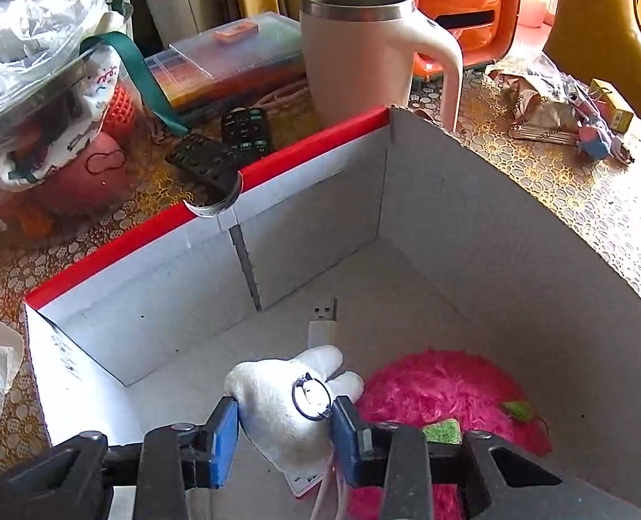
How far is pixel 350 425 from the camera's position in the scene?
11.0cm

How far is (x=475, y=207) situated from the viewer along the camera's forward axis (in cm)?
20.2

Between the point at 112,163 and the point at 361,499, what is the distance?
0.304m

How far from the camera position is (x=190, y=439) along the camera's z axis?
9.4cm

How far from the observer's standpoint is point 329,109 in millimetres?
342

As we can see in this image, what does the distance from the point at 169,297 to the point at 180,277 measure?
0.048ft

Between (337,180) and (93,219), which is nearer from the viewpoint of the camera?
(337,180)

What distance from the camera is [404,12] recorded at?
26.5 cm

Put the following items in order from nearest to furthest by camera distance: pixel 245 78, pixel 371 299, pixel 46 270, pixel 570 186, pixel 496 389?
pixel 496 389
pixel 371 299
pixel 46 270
pixel 570 186
pixel 245 78

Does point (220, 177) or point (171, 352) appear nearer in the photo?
point (171, 352)

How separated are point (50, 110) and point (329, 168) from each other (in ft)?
0.724

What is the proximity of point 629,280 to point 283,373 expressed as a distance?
29.2cm

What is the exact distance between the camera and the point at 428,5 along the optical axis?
0.339 m

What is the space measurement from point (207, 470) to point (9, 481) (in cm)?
4.7

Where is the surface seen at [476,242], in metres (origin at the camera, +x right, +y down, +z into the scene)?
(0.083, -0.011, 0.213)

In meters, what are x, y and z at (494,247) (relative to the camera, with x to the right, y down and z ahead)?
(0.089, -0.008, 0.204)

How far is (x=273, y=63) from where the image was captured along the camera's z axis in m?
0.392

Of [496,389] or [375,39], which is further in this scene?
[375,39]

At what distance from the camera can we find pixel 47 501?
53mm

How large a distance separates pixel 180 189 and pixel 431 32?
244 millimetres

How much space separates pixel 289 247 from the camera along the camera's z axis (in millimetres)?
237

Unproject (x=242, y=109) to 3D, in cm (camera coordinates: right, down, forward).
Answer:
(-7.6, -15.4, 40.1)

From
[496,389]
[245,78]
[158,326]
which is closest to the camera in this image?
[496,389]
